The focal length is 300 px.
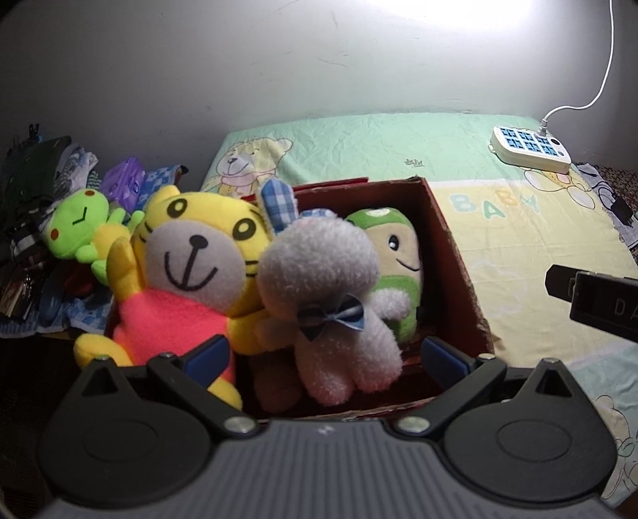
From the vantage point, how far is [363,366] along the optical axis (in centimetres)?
17.8

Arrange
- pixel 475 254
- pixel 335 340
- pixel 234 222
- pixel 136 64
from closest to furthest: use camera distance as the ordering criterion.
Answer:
pixel 335 340 < pixel 234 222 < pixel 475 254 < pixel 136 64

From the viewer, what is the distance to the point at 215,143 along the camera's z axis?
2.072ft

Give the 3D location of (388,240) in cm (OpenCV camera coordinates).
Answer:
(4.7, -2.0, 23.3)

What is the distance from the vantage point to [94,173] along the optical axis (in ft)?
1.843

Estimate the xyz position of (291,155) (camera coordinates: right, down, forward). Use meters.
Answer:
(-0.069, -0.202, 0.516)

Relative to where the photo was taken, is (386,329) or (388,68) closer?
(386,329)

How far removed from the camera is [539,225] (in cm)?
36.8

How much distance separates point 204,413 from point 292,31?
61.1 cm

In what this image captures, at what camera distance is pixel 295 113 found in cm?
58.6

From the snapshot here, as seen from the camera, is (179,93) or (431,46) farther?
(179,93)

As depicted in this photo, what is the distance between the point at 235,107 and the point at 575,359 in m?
0.747

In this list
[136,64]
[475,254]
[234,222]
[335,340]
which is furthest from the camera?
[136,64]

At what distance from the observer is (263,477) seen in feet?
0.137

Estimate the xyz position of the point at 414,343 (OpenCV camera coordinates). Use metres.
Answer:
(0.076, 0.069, 0.250)

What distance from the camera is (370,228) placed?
0.782ft

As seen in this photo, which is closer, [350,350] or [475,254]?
[350,350]

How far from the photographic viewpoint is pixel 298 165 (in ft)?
1.597

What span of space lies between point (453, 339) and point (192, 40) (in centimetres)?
66.1

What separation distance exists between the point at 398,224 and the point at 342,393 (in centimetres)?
14.1

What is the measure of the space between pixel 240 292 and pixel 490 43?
26.51 inches

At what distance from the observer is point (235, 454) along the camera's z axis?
4.8cm
